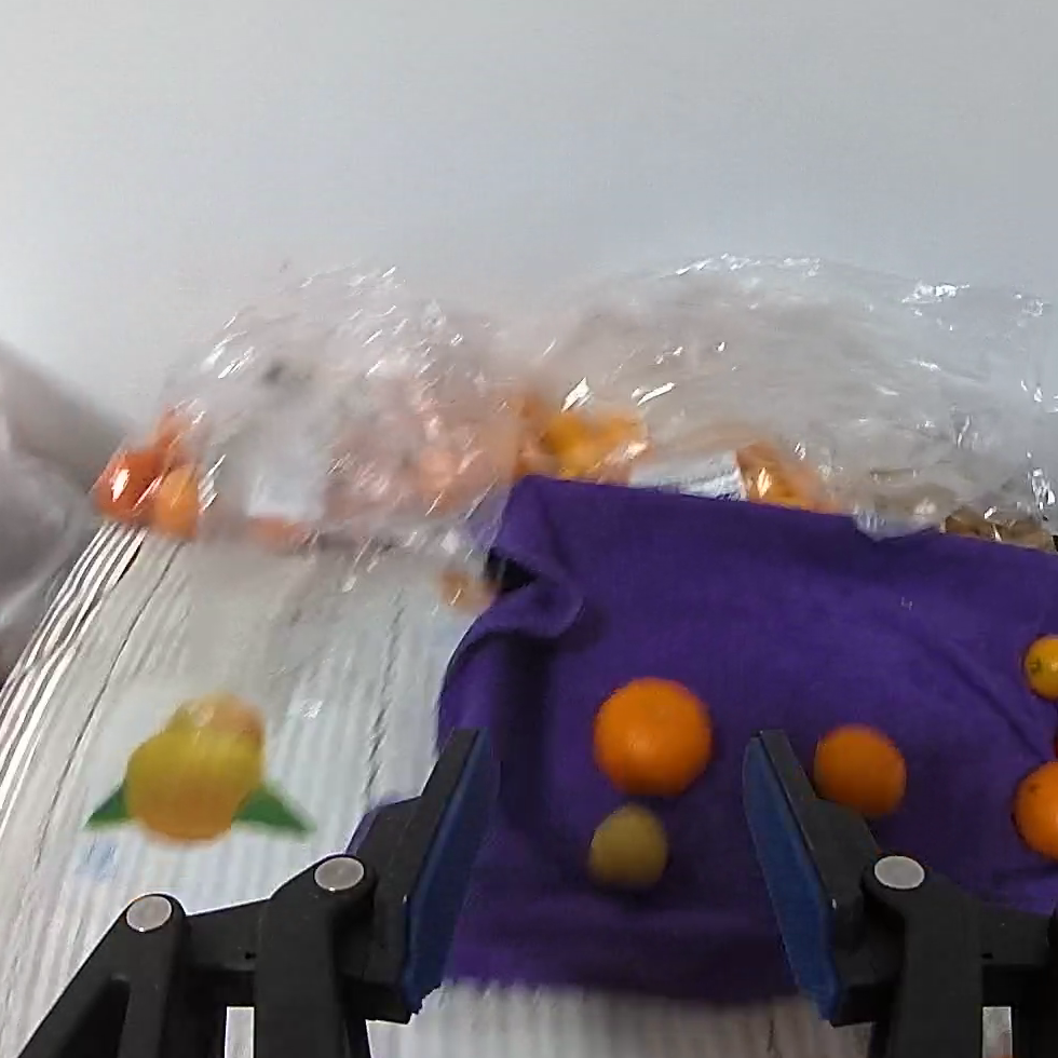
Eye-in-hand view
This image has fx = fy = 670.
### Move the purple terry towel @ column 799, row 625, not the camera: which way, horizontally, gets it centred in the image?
Left.

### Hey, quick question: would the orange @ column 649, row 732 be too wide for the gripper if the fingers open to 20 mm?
Yes.

